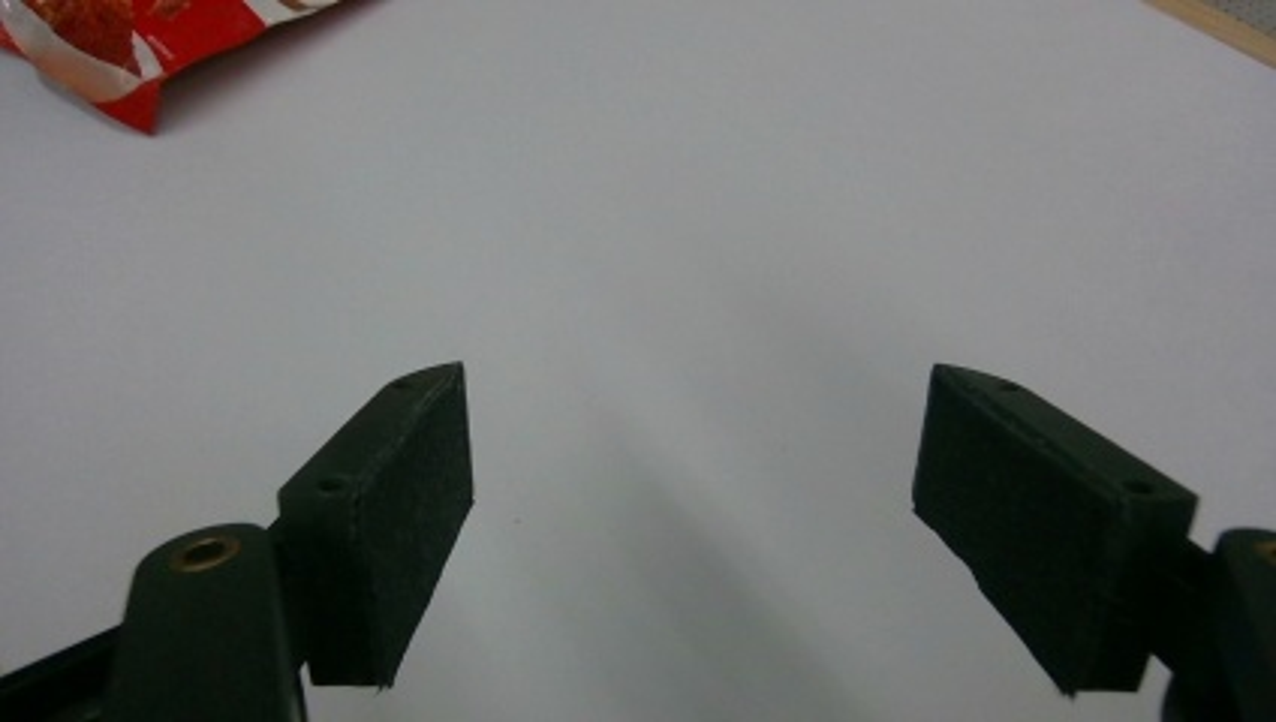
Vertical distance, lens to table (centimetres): 15.4
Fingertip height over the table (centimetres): 5.7
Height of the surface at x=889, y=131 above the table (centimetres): 0.0
